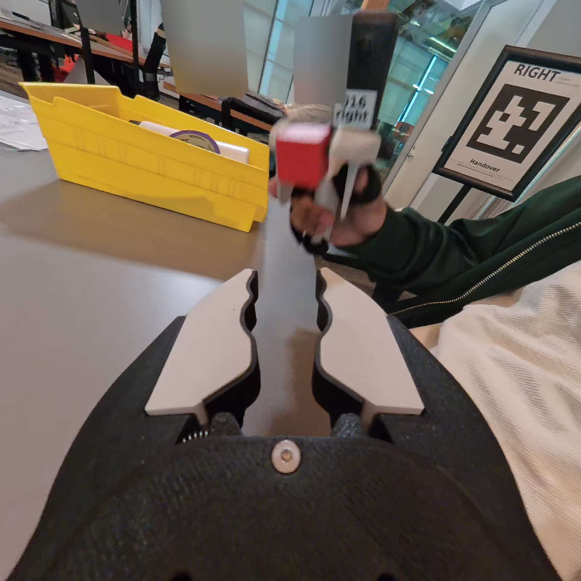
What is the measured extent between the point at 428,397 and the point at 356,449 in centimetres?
2.8

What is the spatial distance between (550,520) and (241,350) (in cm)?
23.5

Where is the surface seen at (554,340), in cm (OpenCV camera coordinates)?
(24.1, 4.5, 22.2)

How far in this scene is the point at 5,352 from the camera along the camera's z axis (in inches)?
6.25

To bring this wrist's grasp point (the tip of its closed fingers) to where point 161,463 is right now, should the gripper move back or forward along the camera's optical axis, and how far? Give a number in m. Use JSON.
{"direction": "back", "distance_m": 0.095}

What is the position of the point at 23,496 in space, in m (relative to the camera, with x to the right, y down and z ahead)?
(-0.128, 0.098, 0.116)

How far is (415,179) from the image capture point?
3.211 metres

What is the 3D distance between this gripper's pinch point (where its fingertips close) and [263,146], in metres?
0.445

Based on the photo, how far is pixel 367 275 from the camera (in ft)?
1.268

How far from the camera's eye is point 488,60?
98.72 inches

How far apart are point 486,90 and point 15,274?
41.08 inches

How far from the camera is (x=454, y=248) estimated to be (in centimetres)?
37.1

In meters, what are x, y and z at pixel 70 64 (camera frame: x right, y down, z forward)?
(-2.620, -2.700, 2.905)

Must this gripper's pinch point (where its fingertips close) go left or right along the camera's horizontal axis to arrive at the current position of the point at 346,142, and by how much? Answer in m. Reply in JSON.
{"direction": "right", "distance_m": 0.034}

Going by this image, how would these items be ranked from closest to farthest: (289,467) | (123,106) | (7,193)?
(289,467)
(7,193)
(123,106)

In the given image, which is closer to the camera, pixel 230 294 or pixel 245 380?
pixel 245 380

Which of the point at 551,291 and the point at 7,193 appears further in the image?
the point at 7,193

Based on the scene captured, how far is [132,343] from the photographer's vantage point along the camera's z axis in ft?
0.634

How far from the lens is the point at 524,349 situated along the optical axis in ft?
0.760

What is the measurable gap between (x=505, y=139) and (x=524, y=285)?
65.9cm

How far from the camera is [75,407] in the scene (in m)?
0.149

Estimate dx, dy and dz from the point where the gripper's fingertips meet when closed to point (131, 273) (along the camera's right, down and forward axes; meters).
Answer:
(-0.160, -0.008, 0.104)

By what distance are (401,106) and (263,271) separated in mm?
6150

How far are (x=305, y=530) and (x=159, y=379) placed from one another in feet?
0.170

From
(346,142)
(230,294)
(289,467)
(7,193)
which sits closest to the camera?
(289,467)

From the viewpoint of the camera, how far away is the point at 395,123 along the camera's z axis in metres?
4.699
